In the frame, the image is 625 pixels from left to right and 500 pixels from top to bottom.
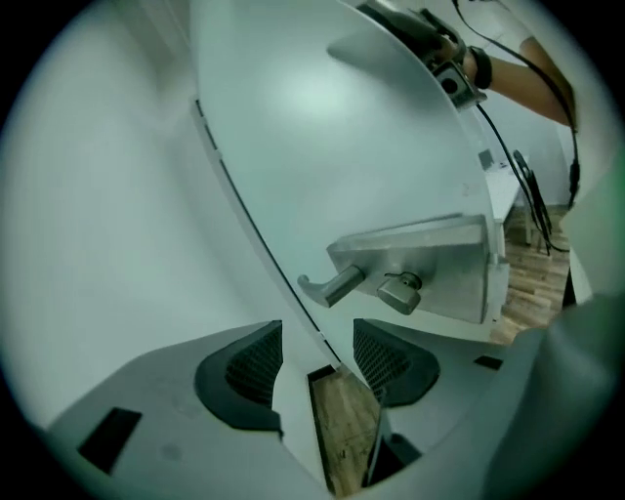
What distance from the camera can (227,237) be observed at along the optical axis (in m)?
0.758

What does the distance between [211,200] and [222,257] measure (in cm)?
33.3

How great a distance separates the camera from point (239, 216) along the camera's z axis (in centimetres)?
76.8

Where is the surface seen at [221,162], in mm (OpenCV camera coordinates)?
(-558, -517, 719)

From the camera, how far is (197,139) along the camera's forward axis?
2.151 ft

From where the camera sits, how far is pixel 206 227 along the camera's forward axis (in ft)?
2.385

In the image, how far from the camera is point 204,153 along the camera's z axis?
26.80 inches

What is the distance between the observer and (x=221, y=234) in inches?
29.48

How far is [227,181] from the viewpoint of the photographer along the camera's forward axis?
73.7 centimetres

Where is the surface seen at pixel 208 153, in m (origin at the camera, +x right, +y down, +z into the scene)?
(-0.645, -0.580, 0.687)

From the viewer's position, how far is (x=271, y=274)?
83.1 cm

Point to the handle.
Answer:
(332, 286)
